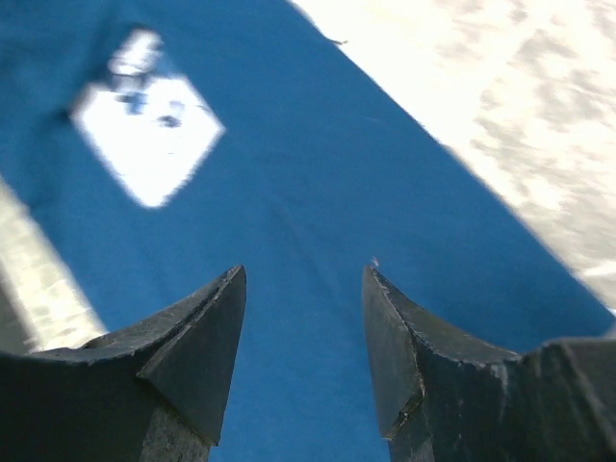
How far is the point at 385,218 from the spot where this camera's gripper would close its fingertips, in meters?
0.110

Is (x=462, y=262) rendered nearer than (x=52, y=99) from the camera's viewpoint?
Yes

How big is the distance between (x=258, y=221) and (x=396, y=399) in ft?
0.677

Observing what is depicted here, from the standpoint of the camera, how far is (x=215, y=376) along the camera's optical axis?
10.7cm

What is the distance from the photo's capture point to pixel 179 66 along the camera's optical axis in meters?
0.291

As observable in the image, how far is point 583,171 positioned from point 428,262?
0.099 meters

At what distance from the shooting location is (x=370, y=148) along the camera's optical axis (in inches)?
9.65

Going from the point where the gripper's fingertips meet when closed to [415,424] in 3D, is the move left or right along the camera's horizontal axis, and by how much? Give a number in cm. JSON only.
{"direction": "right", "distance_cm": 2.4}

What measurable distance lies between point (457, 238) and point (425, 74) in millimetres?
103

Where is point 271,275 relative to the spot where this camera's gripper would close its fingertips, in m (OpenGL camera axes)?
(-0.027, -0.016, -0.128)

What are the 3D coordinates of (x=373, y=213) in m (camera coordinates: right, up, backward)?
(0.038, 0.010, -0.246)

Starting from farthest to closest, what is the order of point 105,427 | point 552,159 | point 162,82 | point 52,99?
1. point 52,99
2. point 162,82
3. point 552,159
4. point 105,427

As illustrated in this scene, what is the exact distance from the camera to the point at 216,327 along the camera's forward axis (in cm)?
10.7

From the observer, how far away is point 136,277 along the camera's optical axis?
1.063 ft

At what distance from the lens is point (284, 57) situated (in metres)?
0.263

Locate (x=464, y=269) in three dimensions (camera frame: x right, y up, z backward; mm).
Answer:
(90, -24, -229)

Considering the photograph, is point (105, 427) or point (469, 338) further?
point (469, 338)

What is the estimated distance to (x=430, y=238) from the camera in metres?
0.235

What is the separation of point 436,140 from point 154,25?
23.6 centimetres

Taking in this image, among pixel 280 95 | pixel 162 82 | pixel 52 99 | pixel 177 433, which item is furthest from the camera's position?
pixel 52 99

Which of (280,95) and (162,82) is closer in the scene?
(280,95)

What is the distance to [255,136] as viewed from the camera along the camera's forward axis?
0.895ft

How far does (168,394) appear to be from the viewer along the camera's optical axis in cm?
7.4

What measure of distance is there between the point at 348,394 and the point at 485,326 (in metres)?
0.104

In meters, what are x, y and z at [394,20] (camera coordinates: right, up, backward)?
(0.050, 0.132, -0.239)

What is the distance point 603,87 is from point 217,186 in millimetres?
250

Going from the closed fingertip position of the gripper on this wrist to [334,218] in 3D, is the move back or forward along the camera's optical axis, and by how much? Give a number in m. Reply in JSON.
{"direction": "forward", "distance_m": 0.106}
